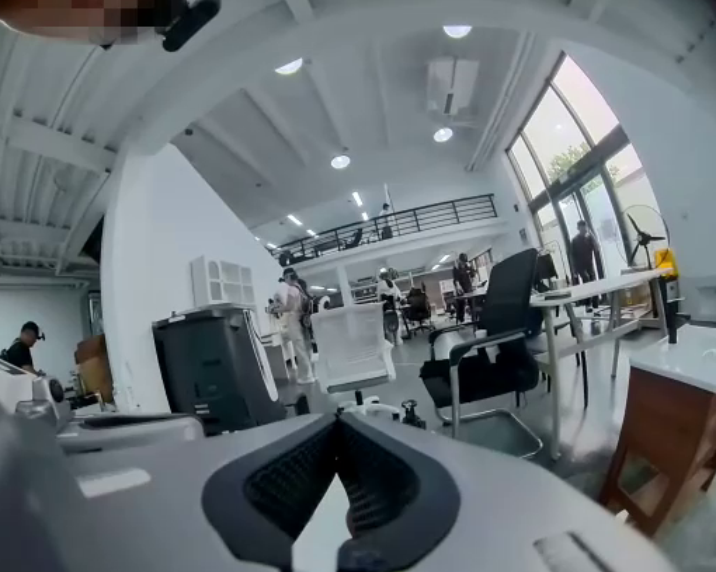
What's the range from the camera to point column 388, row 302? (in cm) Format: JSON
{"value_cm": 409.6}
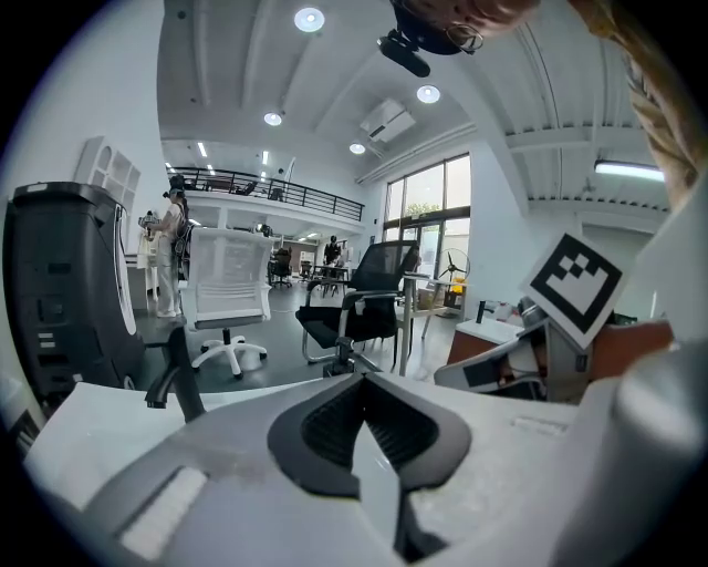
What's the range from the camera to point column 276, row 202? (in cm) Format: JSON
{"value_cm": 462.5}
